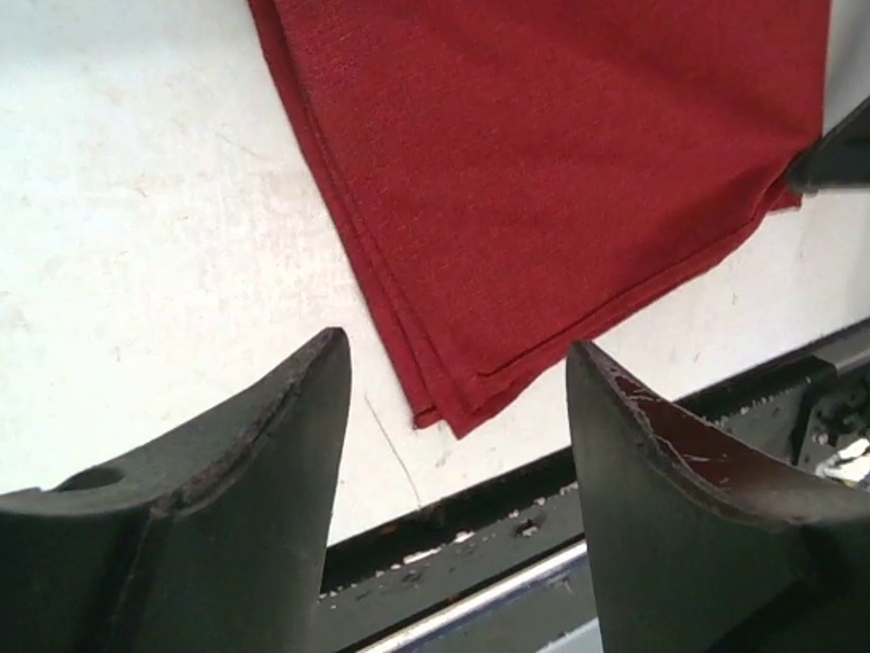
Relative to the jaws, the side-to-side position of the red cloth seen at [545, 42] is 35 millimeters to the right.
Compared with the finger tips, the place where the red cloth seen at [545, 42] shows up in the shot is higher.
